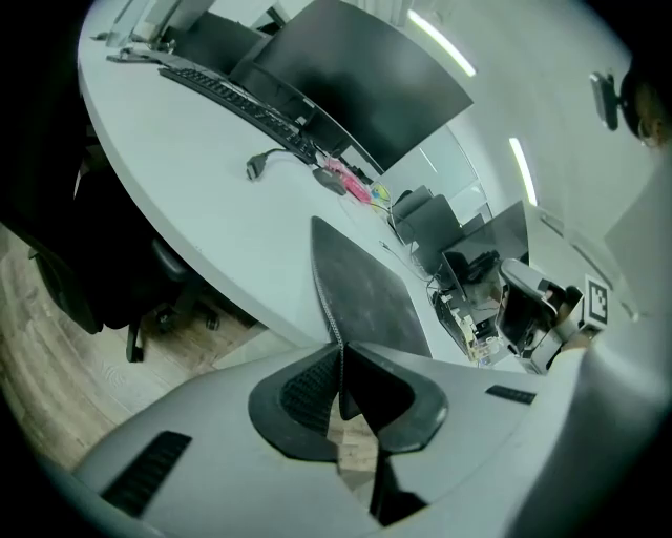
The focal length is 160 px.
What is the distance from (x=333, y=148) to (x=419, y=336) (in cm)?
62.2

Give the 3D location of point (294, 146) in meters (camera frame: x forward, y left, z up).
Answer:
(0.273, 0.092, 0.247)

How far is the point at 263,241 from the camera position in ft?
0.386

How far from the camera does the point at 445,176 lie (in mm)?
2227

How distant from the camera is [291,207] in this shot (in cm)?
17.4

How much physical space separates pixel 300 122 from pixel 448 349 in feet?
2.880

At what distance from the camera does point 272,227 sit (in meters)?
0.134

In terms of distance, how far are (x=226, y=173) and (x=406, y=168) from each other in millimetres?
2954

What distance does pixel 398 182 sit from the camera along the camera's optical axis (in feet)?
8.056

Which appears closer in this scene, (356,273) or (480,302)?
(356,273)

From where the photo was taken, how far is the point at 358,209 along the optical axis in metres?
0.409

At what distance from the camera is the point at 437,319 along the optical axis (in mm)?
439

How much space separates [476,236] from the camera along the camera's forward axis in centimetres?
43.5

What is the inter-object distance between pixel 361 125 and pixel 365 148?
0.066m

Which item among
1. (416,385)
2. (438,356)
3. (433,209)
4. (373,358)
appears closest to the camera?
(416,385)

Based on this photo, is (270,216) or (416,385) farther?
(270,216)

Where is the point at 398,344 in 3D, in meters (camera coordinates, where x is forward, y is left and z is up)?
(0.171, -0.070, -0.093)
